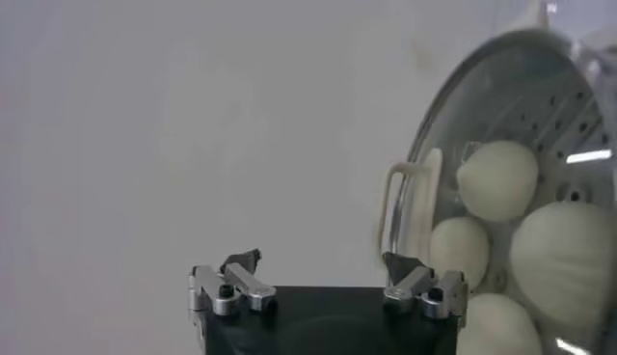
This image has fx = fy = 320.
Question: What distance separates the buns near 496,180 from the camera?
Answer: About 11 in from the camera.

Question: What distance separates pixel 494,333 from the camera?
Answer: About 10 in from the camera.

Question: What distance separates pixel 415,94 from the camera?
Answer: About 24 in from the camera.

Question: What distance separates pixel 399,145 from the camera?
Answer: About 23 in from the camera.

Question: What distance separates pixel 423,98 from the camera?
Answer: About 24 in from the camera.

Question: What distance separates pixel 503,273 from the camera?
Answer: About 12 in from the camera.

